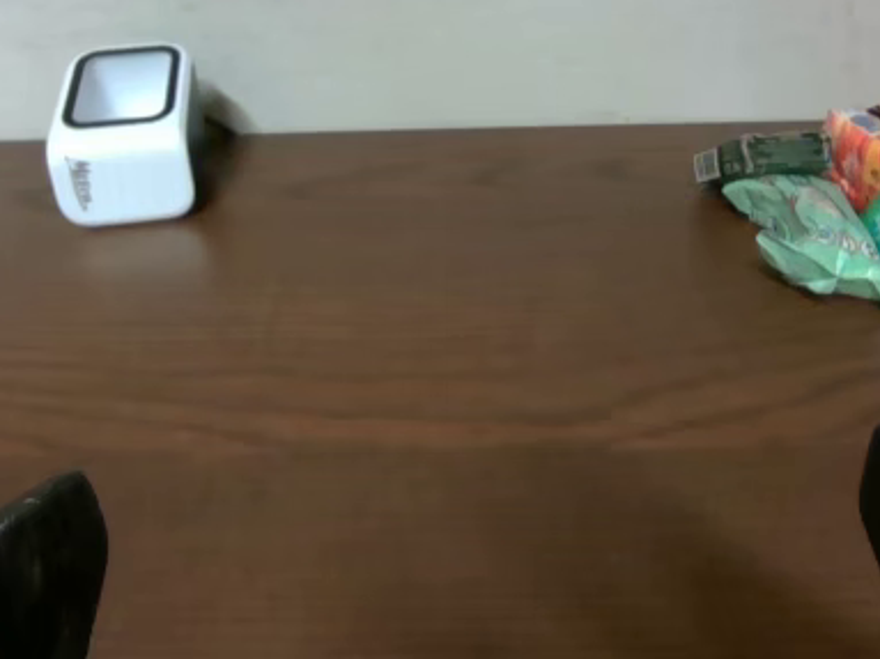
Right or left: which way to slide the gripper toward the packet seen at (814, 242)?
right

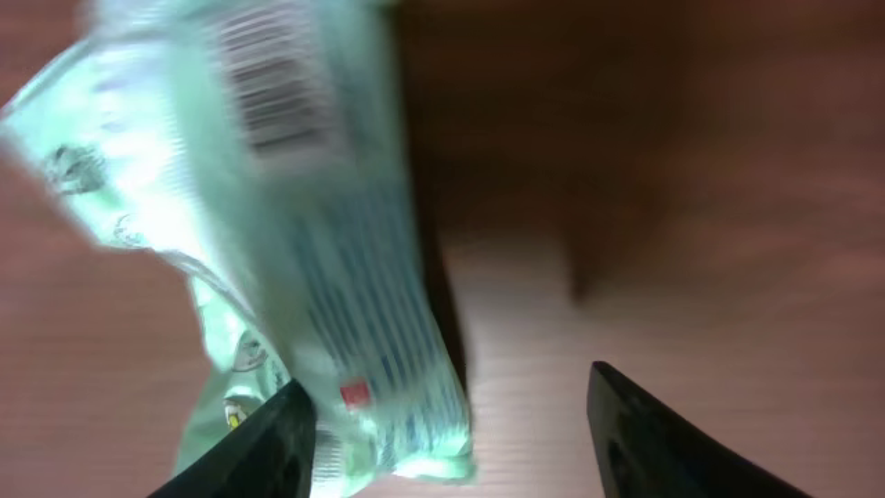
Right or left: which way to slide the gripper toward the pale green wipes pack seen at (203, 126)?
left

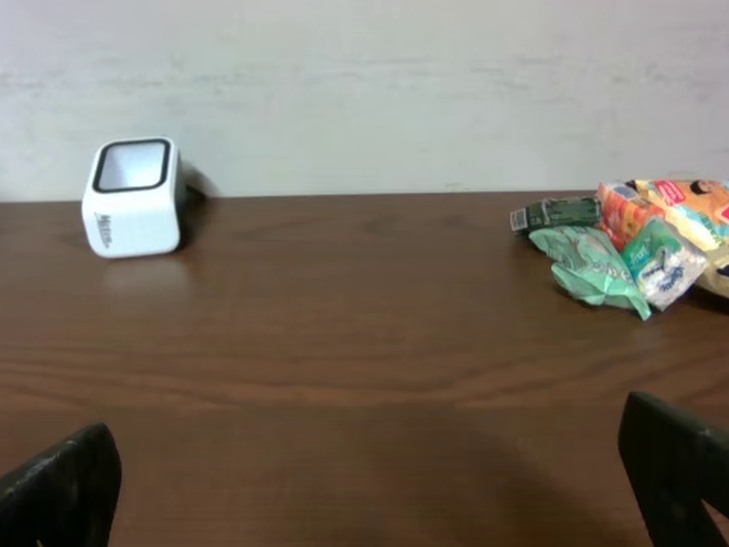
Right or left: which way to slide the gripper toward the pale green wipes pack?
right

